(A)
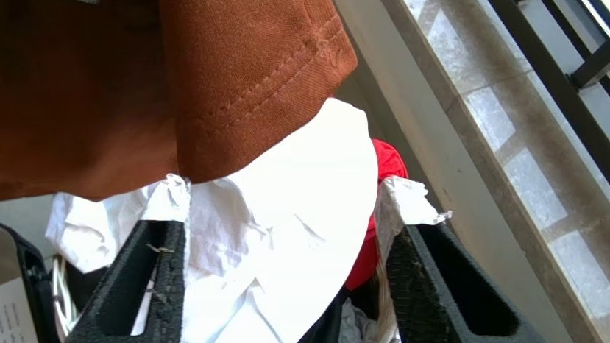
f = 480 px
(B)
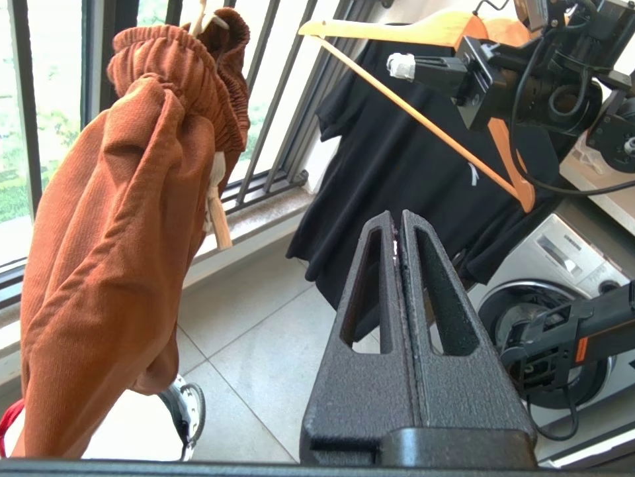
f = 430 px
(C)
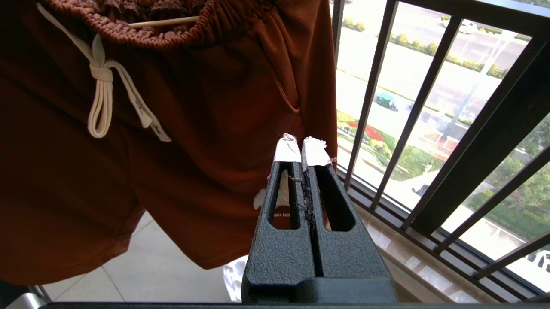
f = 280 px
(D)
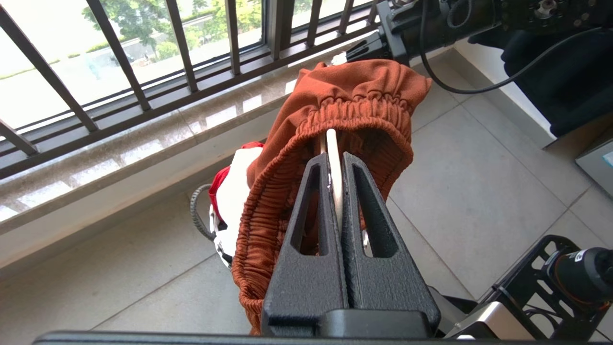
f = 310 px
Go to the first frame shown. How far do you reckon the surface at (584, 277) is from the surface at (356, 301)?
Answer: 23.5 centimeters
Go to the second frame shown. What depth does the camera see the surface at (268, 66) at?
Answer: 133.0 centimeters
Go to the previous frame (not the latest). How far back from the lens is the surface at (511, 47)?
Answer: 52.2 centimeters
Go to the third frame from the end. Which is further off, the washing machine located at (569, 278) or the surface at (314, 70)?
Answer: The surface at (314, 70)
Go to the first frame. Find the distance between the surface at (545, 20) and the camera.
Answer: 58.6 centimeters
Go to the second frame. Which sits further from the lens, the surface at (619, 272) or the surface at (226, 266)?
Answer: The surface at (226, 266)
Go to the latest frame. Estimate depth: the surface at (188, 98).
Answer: 83.5 centimeters
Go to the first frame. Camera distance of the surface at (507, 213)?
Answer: 58.3 centimeters
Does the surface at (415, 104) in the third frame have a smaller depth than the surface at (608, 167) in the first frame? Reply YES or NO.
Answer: NO
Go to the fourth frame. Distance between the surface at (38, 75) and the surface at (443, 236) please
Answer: 120.0 centimeters
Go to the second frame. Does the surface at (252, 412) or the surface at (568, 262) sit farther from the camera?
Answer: The surface at (252, 412)
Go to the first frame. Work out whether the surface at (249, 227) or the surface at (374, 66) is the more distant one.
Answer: The surface at (374, 66)
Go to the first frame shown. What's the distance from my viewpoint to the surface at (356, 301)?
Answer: 55.2 centimeters
